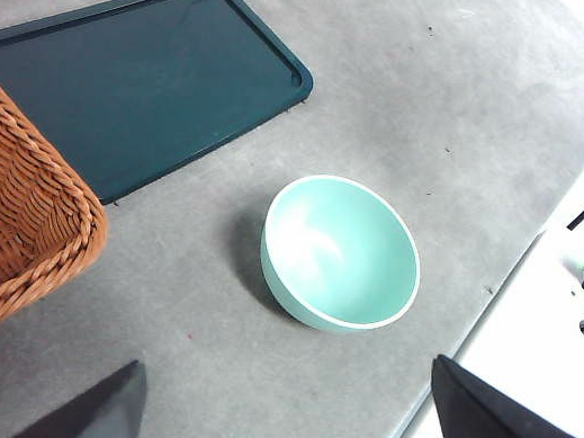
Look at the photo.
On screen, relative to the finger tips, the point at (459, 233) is higher.
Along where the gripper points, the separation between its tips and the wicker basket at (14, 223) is 20 cm.
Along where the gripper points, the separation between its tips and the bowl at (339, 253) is 29 cm.
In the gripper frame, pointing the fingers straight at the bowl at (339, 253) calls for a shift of 4 cm to the right and 8 cm down.
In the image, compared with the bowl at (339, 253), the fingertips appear lower.
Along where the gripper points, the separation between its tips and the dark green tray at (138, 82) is 34 cm.
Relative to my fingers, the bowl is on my right.
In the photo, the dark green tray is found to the left of the gripper.
